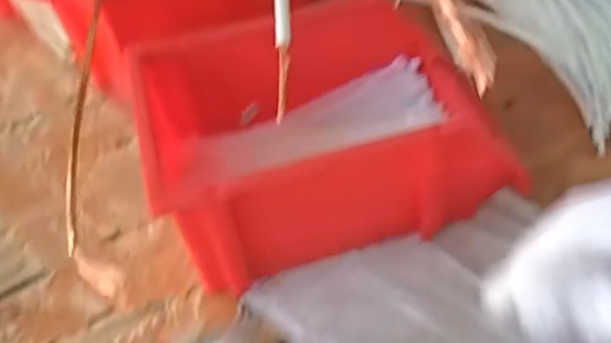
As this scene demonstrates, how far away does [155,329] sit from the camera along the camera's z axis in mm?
419

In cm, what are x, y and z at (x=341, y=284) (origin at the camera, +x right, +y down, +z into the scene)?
(2.5, 7.9, 43.0)

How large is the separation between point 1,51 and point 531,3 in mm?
526

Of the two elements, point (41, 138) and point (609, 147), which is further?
point (41, 138)

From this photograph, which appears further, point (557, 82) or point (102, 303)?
point (557, 82)

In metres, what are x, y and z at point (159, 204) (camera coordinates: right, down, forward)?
(-0.081, 0.019, 0.347)

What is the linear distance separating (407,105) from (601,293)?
290 millimetres

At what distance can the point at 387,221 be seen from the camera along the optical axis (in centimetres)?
42.5

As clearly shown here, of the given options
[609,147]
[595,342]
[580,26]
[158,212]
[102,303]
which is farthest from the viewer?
[580,26]

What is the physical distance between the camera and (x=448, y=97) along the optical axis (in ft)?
1.568

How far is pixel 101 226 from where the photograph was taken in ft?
1.601

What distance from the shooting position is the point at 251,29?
48.5 centimetres

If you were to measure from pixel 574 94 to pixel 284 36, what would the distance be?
0.279 m

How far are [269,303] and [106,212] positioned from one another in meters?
0.163

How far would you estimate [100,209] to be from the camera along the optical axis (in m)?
0.502

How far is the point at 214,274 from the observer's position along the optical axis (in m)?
0.404

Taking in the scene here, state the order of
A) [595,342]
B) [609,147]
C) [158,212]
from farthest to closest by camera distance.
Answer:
[609,147] > [158,212] > [595,342]

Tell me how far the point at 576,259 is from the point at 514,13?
1.341 ft

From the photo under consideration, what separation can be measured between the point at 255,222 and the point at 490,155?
15.6 cm

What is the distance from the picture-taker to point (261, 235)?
39.3 cm

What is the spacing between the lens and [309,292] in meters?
0.428

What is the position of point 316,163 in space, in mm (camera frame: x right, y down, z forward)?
(7, -5, 372)

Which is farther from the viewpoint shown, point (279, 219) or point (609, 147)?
point (609, 147)
